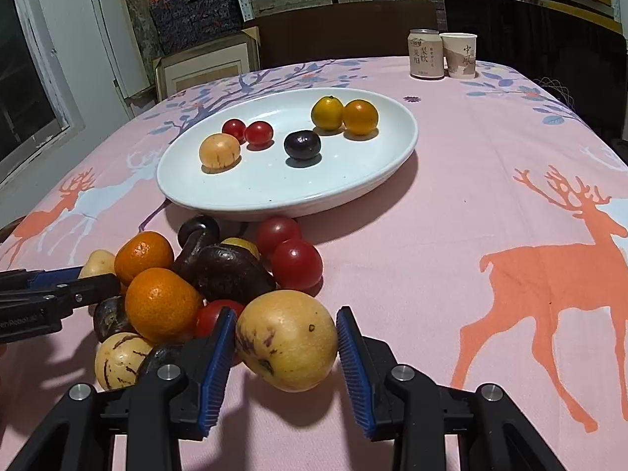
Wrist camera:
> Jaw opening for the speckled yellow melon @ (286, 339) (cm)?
About 4 centimeters, judging by the image.
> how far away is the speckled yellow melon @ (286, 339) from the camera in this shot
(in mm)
Estimated at 106 millimeters.
